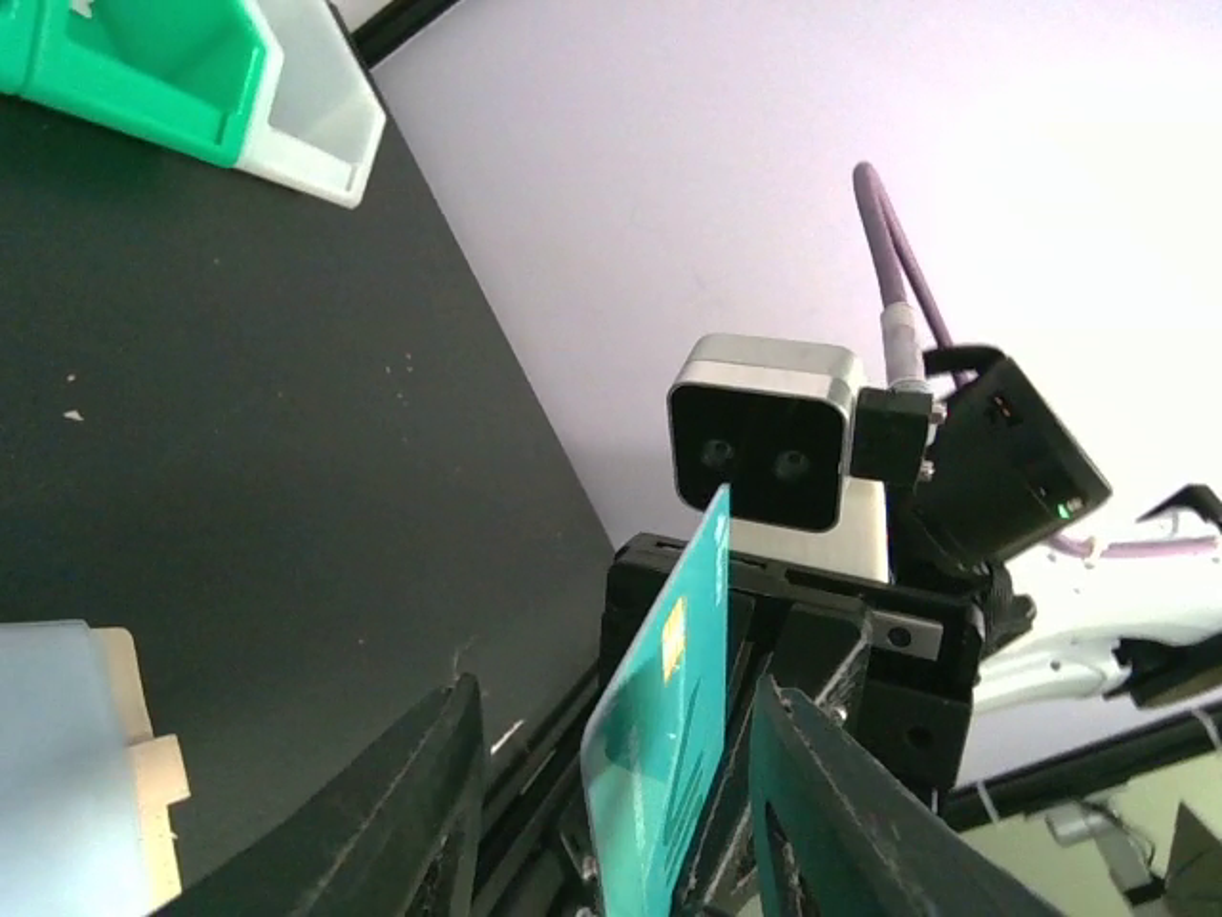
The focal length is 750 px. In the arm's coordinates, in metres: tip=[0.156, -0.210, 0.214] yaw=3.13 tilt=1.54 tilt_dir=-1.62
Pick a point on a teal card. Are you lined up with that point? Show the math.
Teal card: at (655, 730)
Going straight down, the gripper lands at: (617, 723)
Error right in the picture ~ 0.007 m
Error up in the picture ~ 0.003 m
Picture right, in the arm's axes = (cos(yaw), sin(yaw)) = (cos(3.13), sin(3.13)) = (-1.000, 0.012)
Picture up, in the arm's axes = (-sin(yaw), cos(yaw)) = (-0.012, -1.000)
Move = error right * picture right + error up * picture up = 0.007 * (-1.000, 0.012) + 0.003 * (-0.012, -1.000) = (-0.007, -0.003) m
New position = tip + move = (0.156, -0.210) + (-0.007, -0.003) = (0.149, -0.213) m
Length of the move = sqrt((-0.007)**2 + (-0.003)**2) = 0.008 m
Lined up (within 0.02 m)? 0.008 < 0.02, so yes
